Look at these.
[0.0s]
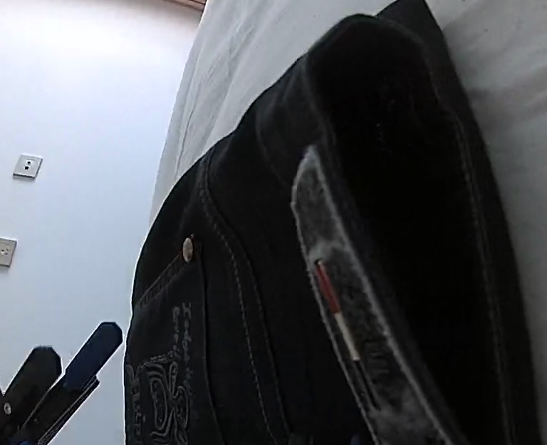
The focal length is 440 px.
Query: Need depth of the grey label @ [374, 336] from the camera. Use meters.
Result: 0.088
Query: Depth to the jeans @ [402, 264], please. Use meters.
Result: 0.108
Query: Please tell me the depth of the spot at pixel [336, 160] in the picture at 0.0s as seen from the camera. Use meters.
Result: 0.094
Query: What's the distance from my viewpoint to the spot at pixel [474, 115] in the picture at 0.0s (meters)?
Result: 0.119
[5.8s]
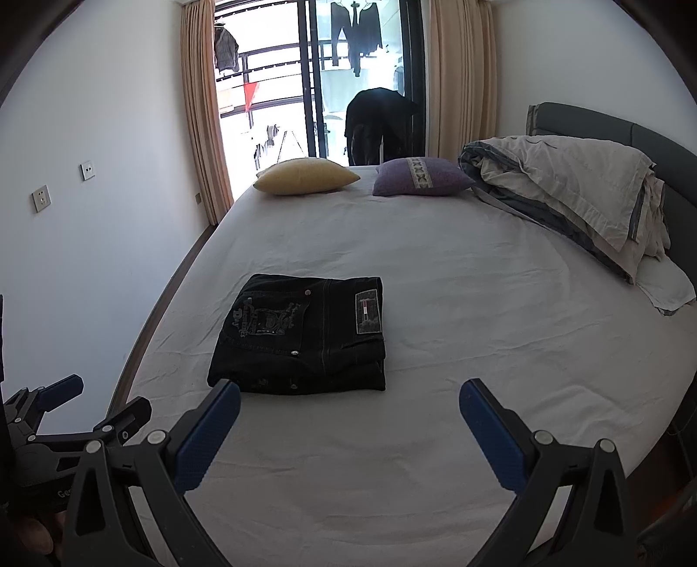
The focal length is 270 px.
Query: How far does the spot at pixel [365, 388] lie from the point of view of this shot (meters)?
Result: 0.365
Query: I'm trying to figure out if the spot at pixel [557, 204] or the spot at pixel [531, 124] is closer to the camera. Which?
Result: spot at pixel [557, 204]
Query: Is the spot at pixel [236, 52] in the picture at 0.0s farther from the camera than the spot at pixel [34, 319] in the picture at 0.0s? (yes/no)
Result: No.
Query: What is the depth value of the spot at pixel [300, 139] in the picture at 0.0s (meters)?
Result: 0.106
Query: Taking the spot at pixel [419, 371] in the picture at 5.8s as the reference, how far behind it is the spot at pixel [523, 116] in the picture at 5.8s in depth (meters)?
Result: 1.626
